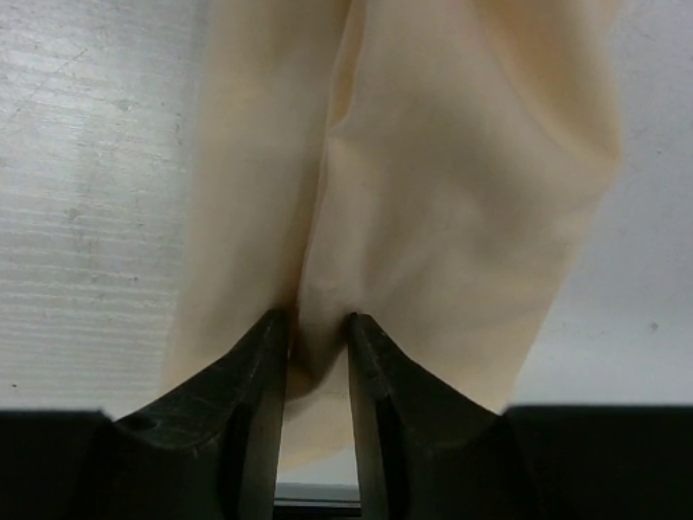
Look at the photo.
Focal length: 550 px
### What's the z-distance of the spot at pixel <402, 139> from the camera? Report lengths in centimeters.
about 14 centimeters

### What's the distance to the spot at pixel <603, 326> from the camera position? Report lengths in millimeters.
about 193 millimeters

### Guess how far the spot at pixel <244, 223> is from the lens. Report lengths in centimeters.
about 15 centimeters

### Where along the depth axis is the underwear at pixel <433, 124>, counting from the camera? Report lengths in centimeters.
about 14 centimeters

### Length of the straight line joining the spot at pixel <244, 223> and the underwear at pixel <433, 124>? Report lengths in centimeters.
about 6 centimeters

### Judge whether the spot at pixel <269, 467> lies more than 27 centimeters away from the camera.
no

